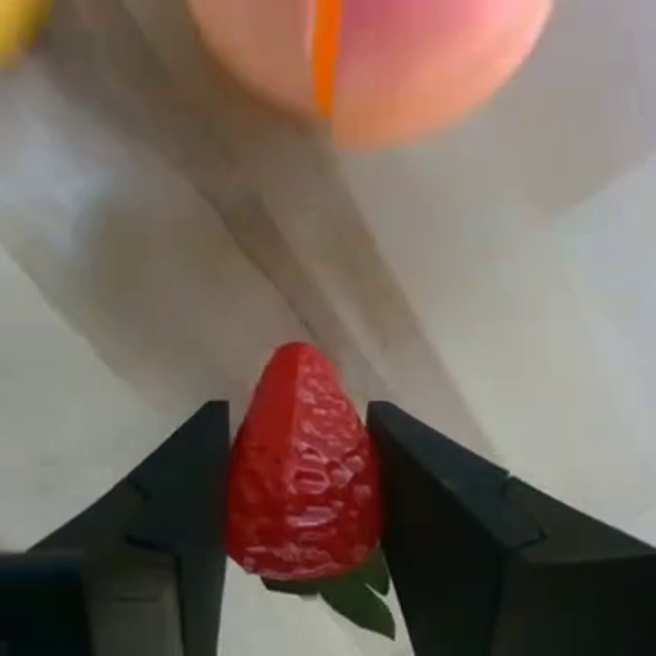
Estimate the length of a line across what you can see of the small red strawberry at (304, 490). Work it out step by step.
Real size ≈ 3.8 cm
Opposite edges: (304, 343), (304, 578)
Size in pixels = 578 − 343 = 235 px
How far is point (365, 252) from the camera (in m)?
0.122
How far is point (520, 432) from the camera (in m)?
0.140
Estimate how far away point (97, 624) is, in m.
0.036
